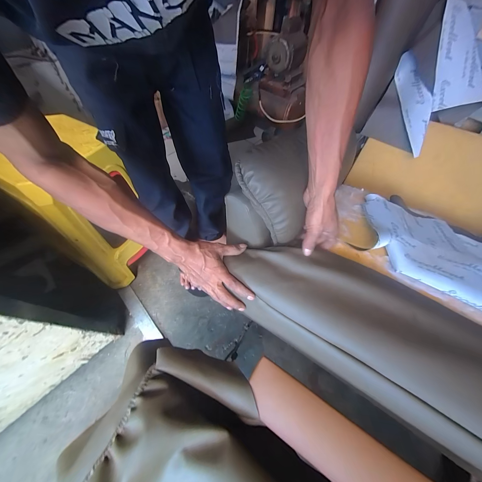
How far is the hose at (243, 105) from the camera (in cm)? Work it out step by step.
Edge pixels: (248, 86), (236, 119)
Real size ≈ 21.7 cm
Size in pixels = √((248 − 236)² + (119 − 86)²) = 35 px
Focal length ≈ 200 px
Distance from the camera = focal length × real size ÷ size in pixels = 200 × 21.7 ÷ 35 = 124.0 cm
